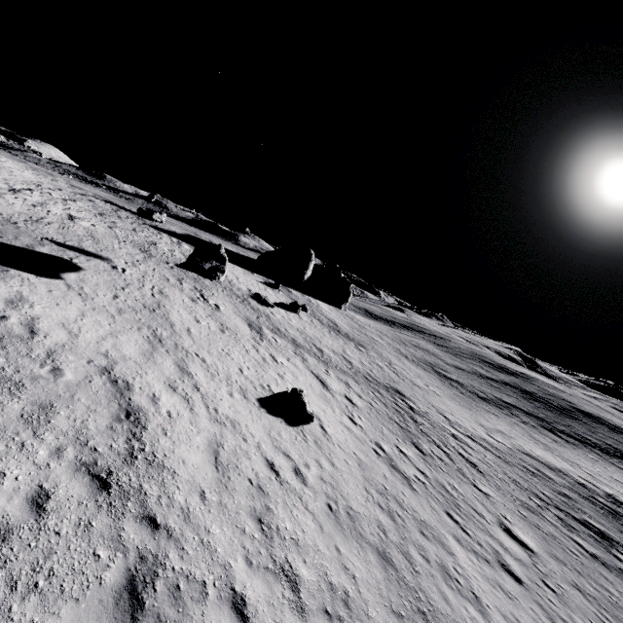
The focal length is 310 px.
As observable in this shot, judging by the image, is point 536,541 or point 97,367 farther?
point 536,541

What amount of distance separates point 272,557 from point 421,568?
524cm

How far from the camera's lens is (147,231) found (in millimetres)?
29359

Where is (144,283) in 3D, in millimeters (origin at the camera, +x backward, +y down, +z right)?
(-17828, -1588, -9555)

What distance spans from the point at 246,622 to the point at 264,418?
6752 mm

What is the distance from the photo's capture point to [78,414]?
25.2 feet

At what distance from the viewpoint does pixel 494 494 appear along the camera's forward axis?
1723cm

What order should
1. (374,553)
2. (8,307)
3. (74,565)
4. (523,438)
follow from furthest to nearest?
(523,438) → (8,307) → (374,553) → (74,565)

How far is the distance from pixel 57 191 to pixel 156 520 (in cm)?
2935

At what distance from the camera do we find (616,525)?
20453 mm

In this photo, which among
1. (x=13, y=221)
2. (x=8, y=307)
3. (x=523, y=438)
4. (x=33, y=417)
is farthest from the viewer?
(x=523, y=438)

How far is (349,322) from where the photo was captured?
51.0 meters

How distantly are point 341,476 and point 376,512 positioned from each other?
161 centimetres

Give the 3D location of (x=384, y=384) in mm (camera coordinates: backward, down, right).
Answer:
(-27781, 6555, 6555)

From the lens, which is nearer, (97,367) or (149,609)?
(149,609)

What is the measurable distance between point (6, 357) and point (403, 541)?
12664 mm

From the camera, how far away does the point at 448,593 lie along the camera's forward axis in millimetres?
9070

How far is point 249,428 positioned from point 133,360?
469 cm

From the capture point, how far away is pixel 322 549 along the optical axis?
813cm

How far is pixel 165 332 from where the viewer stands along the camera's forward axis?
14.0 meters

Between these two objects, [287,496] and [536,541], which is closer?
[287,496]

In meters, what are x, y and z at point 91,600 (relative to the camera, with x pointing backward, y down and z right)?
(-4.86, 4.50, -3.44)

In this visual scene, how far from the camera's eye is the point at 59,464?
6371 mm
